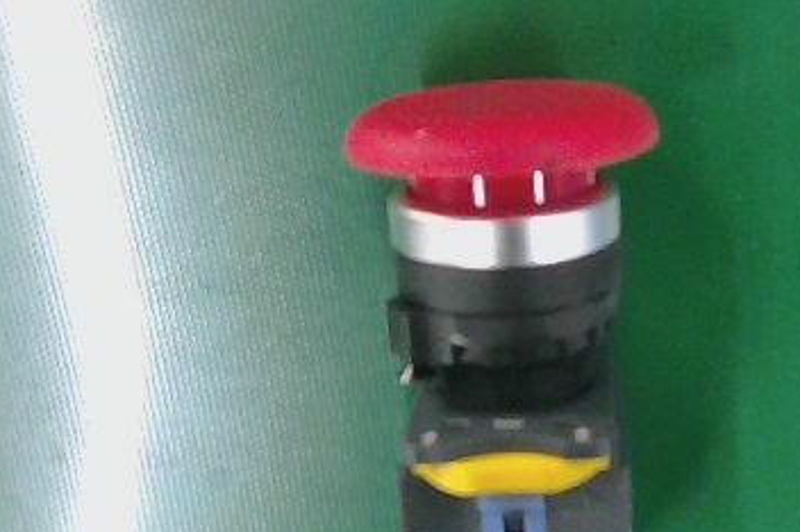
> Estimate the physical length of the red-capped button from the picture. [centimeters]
3.8
